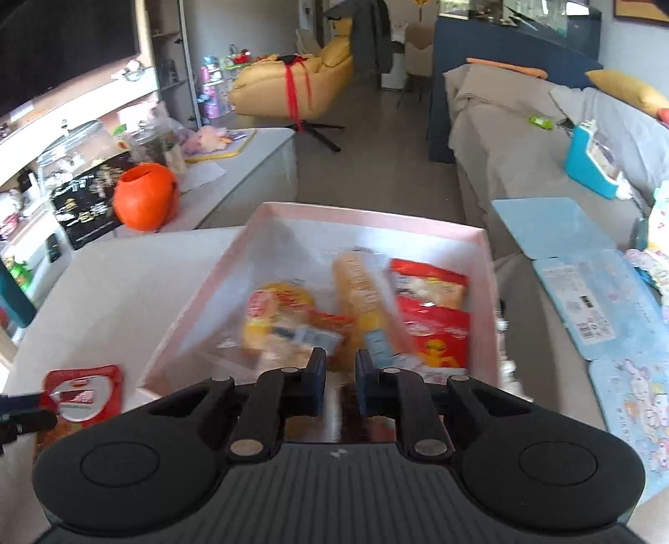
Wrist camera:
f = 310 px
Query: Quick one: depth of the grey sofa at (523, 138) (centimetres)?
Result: Somewhere near 83.8 centimetres.
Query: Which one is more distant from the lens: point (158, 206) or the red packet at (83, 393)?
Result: Point (158, 206).
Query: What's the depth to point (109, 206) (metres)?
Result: Point (109, 206) sits about 0.577 metres away.
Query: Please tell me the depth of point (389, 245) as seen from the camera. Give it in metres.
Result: 0.270 metres.
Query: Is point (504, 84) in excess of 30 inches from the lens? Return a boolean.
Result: True
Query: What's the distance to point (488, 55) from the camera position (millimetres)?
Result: Its depth is about 1135 millimetres.
